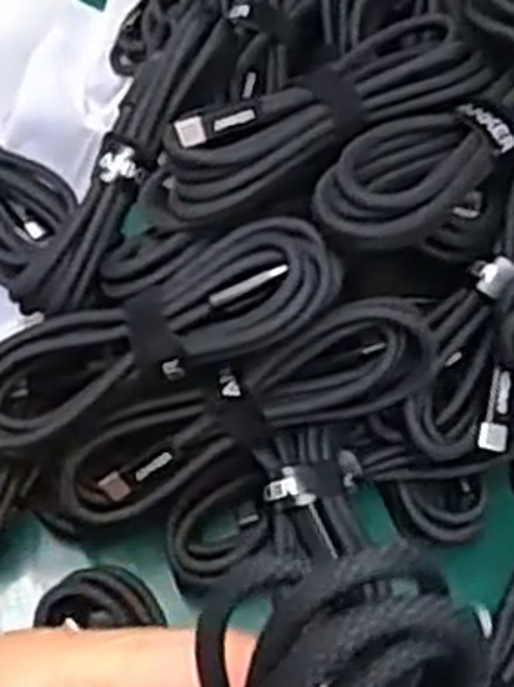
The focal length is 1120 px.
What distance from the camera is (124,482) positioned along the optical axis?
32.3 cm

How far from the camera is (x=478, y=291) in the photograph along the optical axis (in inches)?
12.86

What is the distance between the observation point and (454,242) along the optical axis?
12.91 inches

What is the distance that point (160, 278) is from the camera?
31.9 cm

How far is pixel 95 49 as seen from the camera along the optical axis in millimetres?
420

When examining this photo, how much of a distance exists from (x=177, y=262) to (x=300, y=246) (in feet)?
0.125

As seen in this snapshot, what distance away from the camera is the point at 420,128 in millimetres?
319

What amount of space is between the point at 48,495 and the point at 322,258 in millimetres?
105

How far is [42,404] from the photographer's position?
1.067 ft

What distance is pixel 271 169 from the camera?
1.031 ft

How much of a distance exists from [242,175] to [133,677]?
15.8 cm

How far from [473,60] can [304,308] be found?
0.097m

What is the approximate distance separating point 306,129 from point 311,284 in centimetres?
5.0

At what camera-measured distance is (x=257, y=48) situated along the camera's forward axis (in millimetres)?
374

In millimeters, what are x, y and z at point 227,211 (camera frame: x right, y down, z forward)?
(-8, -38, 317)

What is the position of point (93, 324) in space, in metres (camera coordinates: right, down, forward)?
(-0.046, -0.006, 0.316)

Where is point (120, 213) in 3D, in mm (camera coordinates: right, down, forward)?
(-41, -39, 335)
